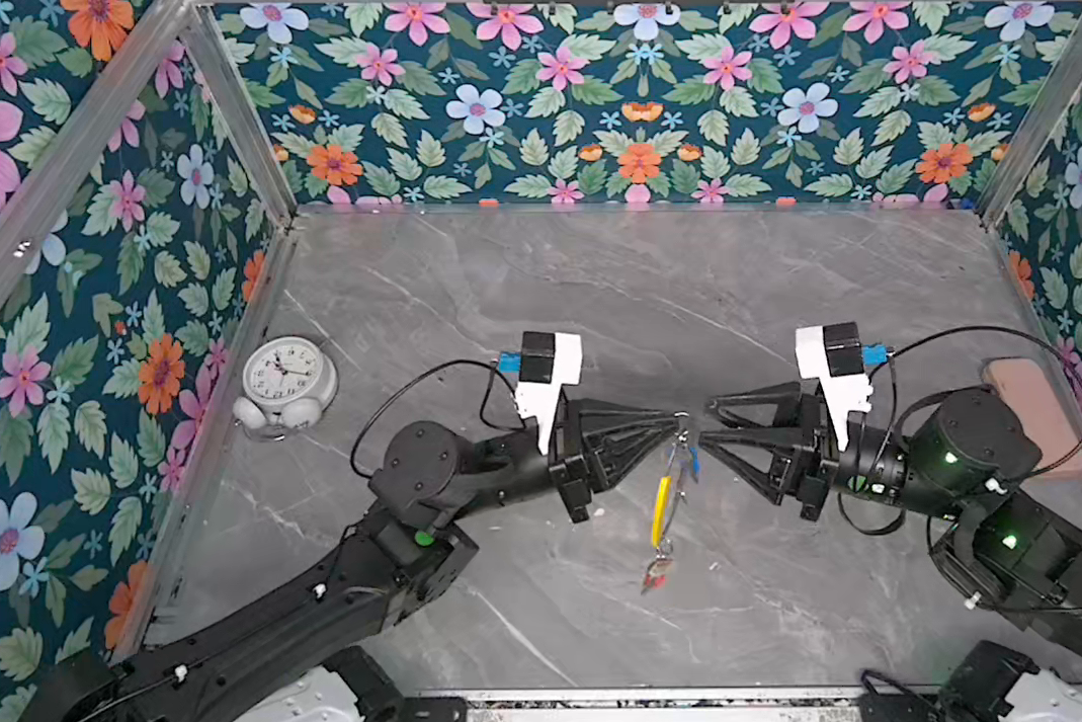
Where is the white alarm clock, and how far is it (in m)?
(286, 381), 0.977 m
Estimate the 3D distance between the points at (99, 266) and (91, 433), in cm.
18.7
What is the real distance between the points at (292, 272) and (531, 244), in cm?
38.1
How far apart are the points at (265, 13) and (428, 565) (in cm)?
77.8
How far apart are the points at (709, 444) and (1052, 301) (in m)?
0.80
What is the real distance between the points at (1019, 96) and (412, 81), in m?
0.90
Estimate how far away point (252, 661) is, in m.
0.47
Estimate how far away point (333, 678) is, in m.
0.65
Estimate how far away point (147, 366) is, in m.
0.93
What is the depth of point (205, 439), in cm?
102.5
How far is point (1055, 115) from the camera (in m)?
1.09
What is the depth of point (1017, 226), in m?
1.21
